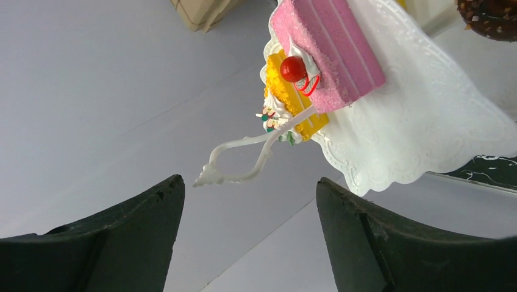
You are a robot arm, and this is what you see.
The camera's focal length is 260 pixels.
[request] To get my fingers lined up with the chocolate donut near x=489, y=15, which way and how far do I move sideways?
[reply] 159 mm right.
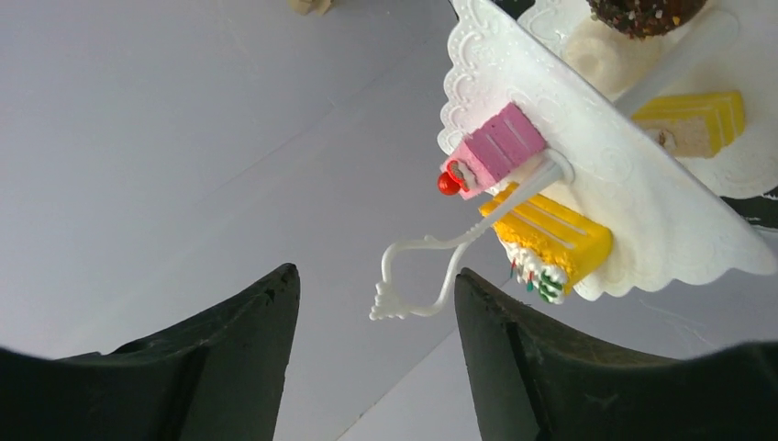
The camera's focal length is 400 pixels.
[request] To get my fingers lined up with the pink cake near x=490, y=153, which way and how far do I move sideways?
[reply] 55 mm right.
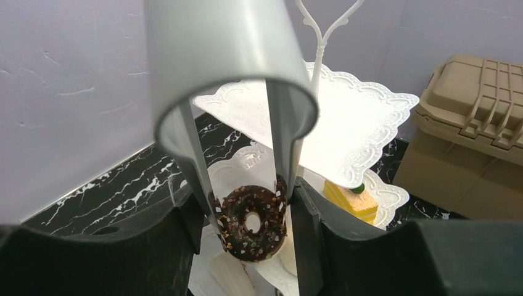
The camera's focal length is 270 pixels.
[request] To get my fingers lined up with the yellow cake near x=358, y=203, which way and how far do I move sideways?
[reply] 105 mm right.
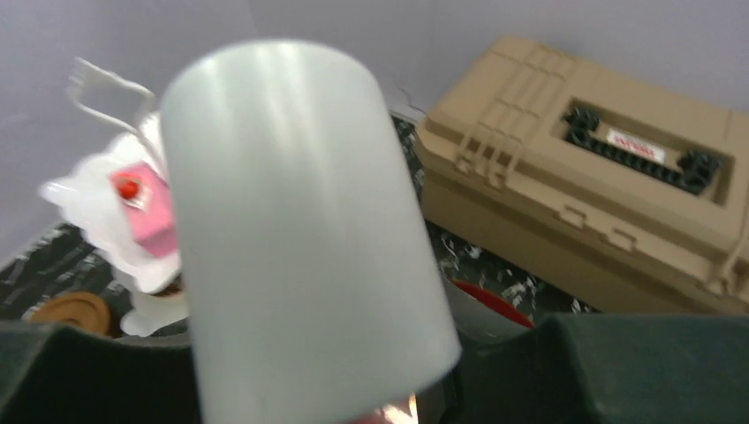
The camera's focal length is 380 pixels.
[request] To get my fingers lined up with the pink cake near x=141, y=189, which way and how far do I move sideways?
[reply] 155 mm left.
